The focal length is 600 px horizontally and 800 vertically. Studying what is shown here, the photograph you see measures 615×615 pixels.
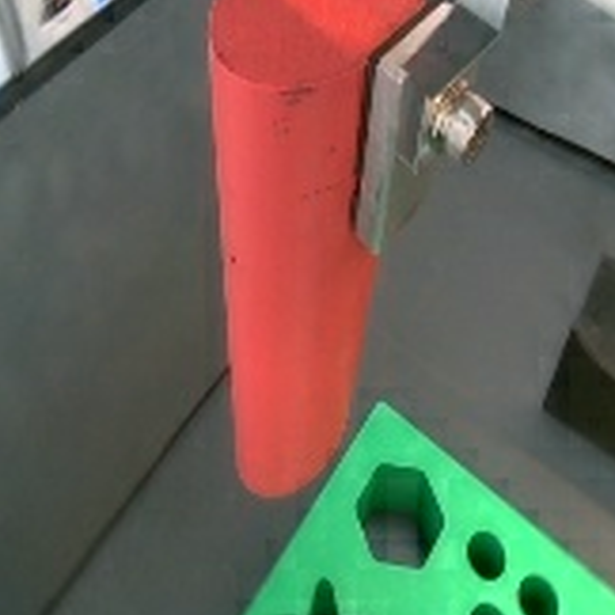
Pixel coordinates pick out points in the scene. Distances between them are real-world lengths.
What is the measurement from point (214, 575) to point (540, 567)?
0.203 metres

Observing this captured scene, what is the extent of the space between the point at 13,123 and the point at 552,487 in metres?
0.413

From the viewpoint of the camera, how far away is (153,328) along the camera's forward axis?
0.437m

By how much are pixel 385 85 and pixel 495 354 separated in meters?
0.389

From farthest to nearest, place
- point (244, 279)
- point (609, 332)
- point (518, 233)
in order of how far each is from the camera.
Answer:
point (518, 233) > point (609, 332) > point (244, 279)

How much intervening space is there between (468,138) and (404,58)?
0.018m

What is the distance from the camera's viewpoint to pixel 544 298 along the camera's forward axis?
1.655 feet

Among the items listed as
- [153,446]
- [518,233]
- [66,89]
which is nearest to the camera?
[66,89]

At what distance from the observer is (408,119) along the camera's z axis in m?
0.119

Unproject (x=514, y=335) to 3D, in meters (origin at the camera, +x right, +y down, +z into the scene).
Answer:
(0.167, 0.017, 0.487)

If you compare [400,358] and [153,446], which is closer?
[153,446]

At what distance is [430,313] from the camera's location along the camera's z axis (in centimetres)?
49.9

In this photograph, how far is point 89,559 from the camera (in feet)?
1.334

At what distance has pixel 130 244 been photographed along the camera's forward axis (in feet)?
1.405

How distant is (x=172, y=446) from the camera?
446mm

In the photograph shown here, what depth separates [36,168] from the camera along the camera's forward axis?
392 millimetres

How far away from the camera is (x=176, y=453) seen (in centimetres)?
44.3

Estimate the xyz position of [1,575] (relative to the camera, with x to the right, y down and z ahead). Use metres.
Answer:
(-0.194, 0.127, 0.373)

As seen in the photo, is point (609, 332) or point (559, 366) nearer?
point (559, 366)

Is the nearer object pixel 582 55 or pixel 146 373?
pixel 146 373

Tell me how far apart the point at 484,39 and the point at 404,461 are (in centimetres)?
28.8

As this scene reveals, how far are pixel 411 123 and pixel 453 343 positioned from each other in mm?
380

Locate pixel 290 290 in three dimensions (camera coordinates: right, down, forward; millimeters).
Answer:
(-4, -3, 154)
